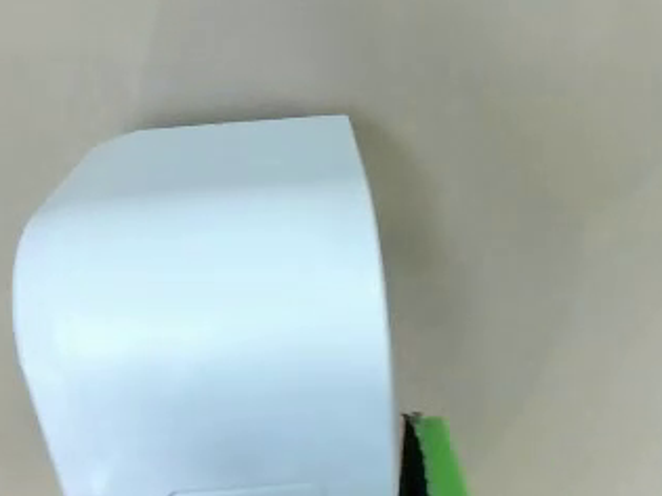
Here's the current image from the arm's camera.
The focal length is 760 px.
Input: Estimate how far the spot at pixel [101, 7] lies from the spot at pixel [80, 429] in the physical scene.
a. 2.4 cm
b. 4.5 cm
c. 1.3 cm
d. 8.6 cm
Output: d
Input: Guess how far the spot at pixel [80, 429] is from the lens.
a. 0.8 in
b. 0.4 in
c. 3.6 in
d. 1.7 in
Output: c
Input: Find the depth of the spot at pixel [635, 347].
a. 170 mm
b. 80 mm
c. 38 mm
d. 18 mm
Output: a
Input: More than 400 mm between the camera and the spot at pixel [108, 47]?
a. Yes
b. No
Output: b
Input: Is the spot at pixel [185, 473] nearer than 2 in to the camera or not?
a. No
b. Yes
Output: a
